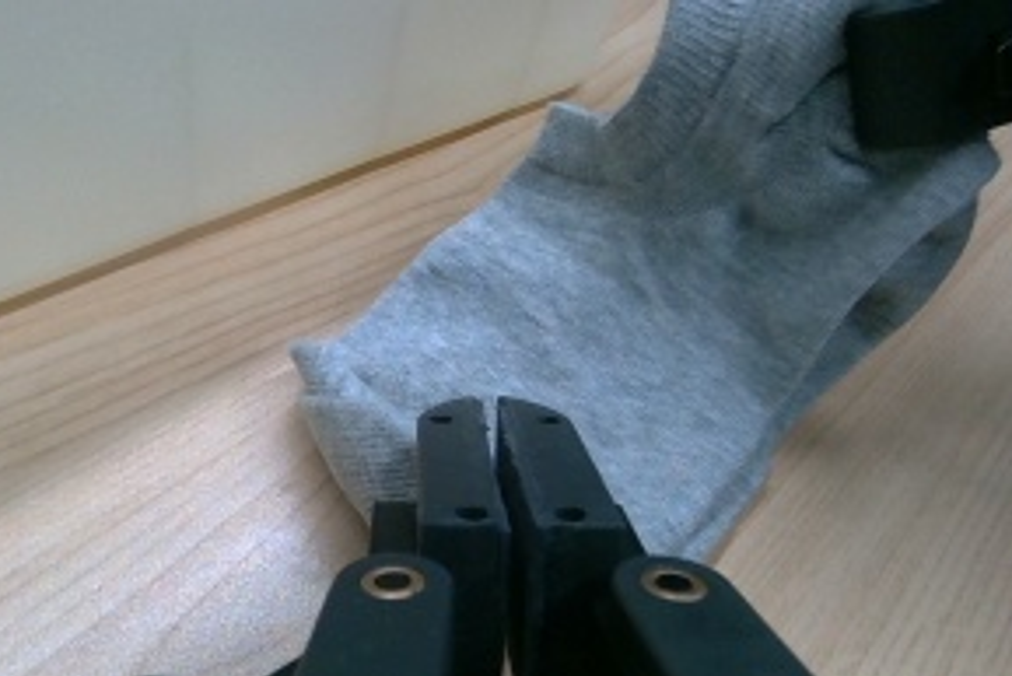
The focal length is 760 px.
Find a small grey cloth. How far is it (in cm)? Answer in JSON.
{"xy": [698, 253], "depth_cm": 15.7}
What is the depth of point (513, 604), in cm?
8.3
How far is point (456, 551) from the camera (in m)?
0.077
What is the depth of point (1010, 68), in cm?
12.0
